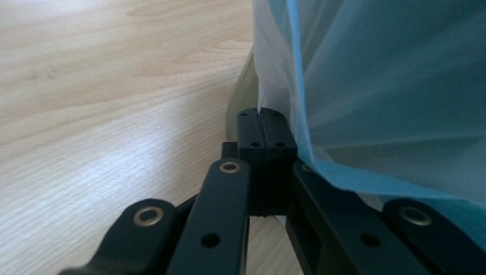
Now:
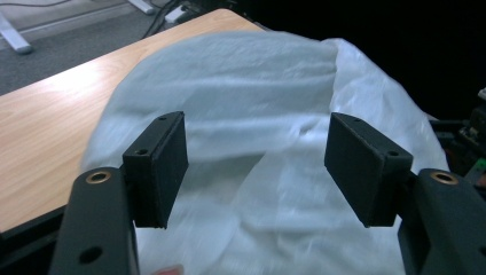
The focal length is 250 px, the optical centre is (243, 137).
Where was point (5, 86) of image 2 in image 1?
out of view
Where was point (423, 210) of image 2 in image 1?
on the gripper
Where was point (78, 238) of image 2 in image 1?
on the gripper
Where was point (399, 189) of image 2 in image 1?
on the gripper
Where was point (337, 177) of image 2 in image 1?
on the gripper
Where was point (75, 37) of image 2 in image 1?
out of view
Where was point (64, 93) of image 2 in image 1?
out of view
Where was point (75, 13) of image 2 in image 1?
out of view
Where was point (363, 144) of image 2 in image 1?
on the gripper
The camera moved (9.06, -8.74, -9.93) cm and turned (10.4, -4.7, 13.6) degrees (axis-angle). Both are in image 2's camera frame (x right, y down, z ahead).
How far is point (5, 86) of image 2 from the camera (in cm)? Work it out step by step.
Same point in image 1: out of view, so can't triangulate
Estimated depth ≈ 113.3 cm
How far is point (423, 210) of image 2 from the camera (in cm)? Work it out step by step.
Same point in image 1: it moves with the camera, so can't triangulate
Estimated depth ≈ 6.4 cm
